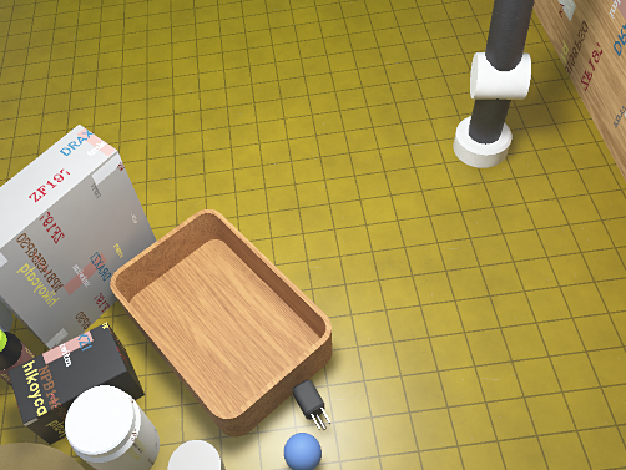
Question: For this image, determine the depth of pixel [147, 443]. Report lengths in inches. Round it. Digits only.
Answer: 26

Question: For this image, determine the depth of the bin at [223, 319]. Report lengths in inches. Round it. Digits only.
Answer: 31

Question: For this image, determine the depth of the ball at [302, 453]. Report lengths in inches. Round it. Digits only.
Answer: 26

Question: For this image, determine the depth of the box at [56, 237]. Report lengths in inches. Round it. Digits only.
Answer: 26

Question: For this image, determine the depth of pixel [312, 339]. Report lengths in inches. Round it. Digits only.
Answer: 30

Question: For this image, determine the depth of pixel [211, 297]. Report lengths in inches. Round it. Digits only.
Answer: 32

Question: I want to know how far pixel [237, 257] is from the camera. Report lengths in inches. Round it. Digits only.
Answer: 33

